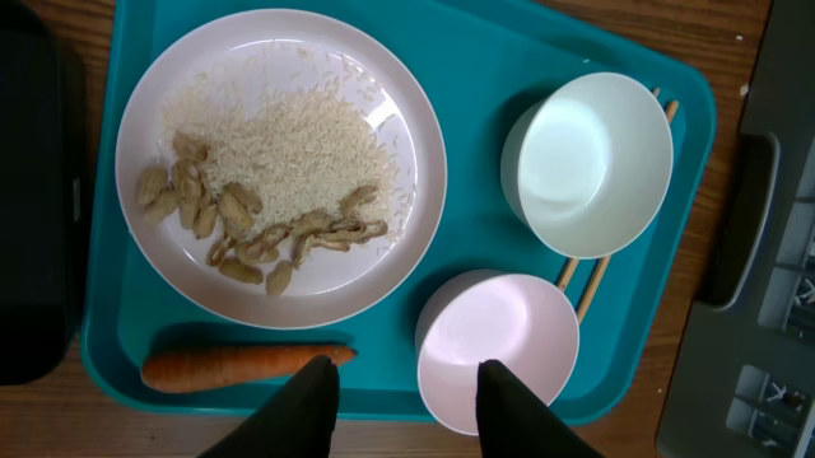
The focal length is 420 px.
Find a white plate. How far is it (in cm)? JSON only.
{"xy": [284, 48], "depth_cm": 23.6}
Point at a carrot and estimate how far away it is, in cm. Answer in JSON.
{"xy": [194, 369], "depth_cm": 24.8}
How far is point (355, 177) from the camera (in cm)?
25.8
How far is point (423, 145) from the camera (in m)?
0.26
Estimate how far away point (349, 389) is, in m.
0.30
